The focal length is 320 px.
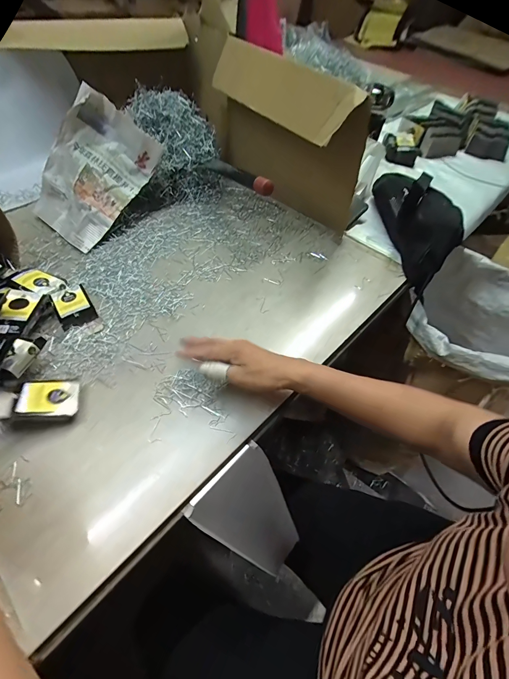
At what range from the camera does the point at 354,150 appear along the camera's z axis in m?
0.525

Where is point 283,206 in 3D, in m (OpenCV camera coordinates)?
(0.067, -0.302, 0.739)

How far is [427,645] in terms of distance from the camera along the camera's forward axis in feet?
0.820

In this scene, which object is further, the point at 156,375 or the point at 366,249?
the point at 366,249

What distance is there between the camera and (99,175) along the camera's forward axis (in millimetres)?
632

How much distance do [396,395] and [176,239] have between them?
0.503 m

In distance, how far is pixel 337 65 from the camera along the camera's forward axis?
1051 millimetres

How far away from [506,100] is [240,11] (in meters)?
1.235

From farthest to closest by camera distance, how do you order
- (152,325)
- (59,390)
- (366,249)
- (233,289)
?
(366,249) → (233,289) → (152,325) → (59,390)

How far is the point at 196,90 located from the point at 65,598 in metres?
0.941

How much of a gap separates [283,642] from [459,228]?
760mm

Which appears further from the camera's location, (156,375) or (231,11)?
(231,11)

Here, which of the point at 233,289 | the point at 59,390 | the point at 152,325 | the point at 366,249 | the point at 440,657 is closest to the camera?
the point at 440,657

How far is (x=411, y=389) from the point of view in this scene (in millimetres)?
406

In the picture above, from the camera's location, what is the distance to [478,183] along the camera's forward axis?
1.026m

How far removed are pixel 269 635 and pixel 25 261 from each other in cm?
75.6

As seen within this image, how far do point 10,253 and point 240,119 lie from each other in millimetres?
528

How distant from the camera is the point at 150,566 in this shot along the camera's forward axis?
50.1 centimetres

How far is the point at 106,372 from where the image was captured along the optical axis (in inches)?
18.41

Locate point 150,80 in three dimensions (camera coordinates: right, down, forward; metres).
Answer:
(-0.234, -0.581, 0.727)

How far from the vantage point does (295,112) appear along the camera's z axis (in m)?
0.554

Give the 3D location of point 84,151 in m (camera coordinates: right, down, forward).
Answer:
(-0.334, -0.369, 0.635)
